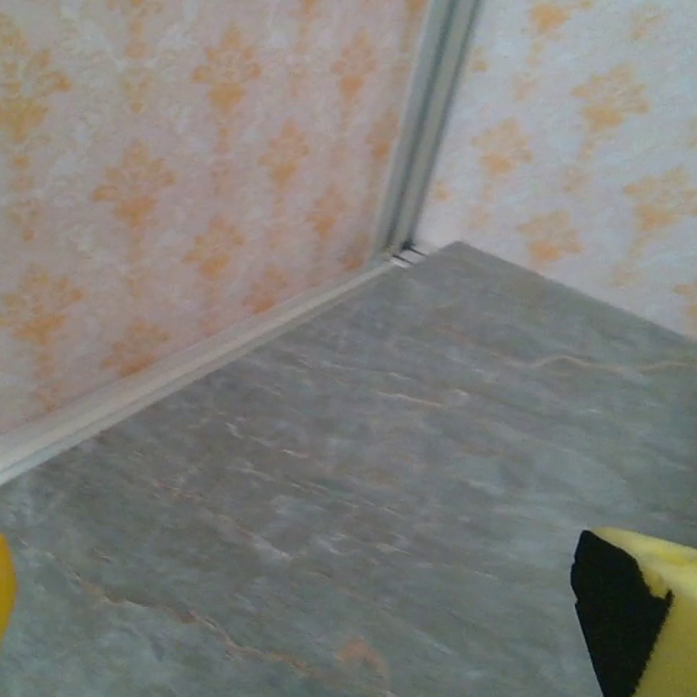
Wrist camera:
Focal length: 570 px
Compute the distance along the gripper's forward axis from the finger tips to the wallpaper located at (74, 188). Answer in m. Roughly 0.252 m.
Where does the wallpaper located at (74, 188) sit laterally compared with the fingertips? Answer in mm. For the wallpaper located at (74, 188): 120 mm left.
